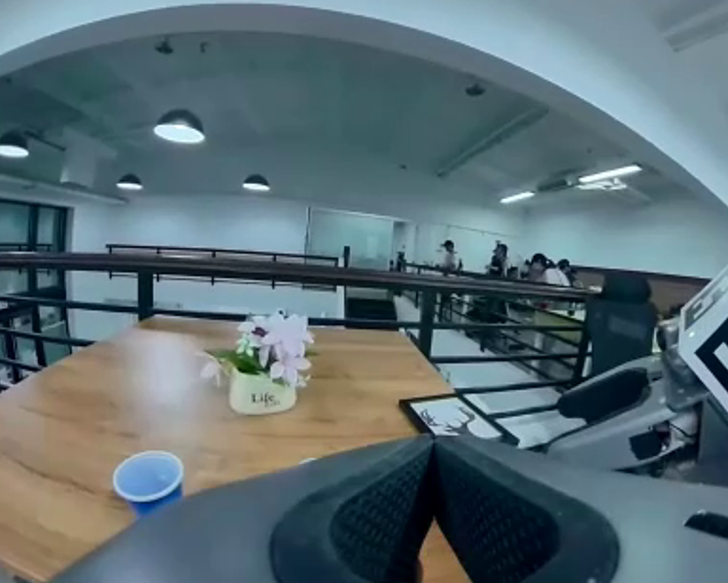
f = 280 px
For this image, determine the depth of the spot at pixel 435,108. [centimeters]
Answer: Roughly 377.1 cm.
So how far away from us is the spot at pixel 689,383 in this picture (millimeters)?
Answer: Close to 99 mm.
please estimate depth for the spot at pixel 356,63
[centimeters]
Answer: Looks like 309.3 cm.
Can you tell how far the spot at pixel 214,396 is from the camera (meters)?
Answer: Depth: 0.557 m.
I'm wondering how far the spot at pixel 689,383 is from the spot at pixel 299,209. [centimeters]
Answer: About 611.7 cm apart.
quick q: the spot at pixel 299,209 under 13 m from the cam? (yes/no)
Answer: yes
